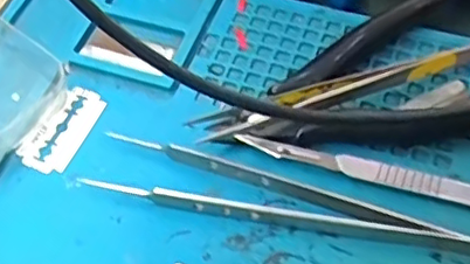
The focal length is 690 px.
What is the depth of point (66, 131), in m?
0.276
